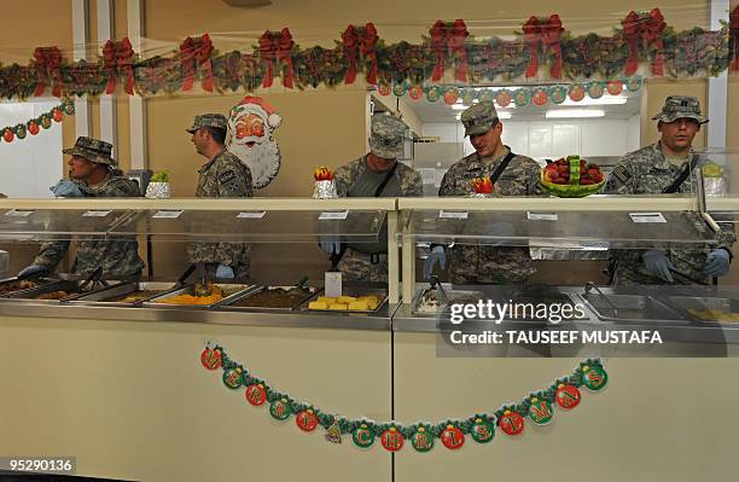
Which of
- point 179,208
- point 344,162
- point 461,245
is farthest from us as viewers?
point 344,162

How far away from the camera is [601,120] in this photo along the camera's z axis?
3680mm

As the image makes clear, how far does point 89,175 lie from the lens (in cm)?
345

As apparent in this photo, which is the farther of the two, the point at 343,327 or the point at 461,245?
the point at 461,245

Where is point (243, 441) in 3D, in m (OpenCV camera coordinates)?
(-0.47, 0.75, 2.27)

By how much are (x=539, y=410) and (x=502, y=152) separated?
1490 mm

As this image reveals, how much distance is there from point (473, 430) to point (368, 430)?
370mm

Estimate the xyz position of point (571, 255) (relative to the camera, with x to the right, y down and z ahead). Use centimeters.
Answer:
(116, 8, 346)

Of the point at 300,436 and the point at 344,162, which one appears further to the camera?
the point at 344,162

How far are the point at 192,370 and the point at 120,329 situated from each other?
1.13 ft

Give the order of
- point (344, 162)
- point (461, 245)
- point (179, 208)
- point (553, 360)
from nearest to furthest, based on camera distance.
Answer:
point (553, 360)
point (179, 208)
point (461, 245)
point (344, 162)

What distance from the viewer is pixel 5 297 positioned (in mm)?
2588

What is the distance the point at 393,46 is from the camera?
12.2 ft

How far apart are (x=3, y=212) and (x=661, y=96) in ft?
11.4

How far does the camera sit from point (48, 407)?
2.46 m

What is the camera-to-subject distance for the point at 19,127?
14.5ft

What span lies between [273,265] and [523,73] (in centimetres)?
202

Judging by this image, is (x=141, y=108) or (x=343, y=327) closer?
(x=343, y=327)

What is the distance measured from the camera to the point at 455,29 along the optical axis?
364 cm

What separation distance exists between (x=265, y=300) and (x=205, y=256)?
87cm

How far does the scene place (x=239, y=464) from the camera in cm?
228

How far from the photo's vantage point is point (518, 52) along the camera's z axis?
352cm

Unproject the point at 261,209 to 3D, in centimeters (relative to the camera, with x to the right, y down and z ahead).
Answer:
(-43, -12, 239)
